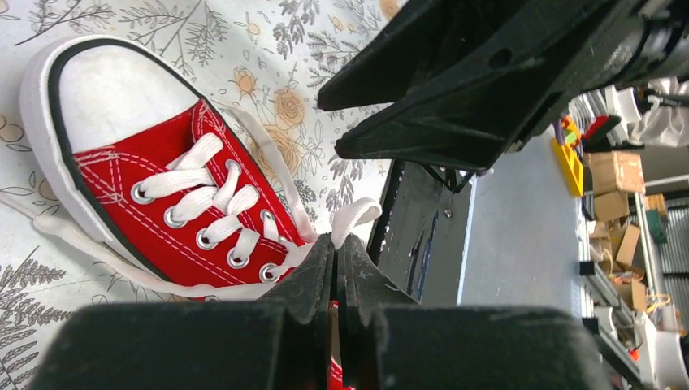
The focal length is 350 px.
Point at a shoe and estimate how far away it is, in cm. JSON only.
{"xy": [166, 194], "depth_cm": 15.1}
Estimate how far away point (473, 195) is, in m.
0.436
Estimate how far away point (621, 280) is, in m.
2.934
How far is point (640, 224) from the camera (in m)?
3.345
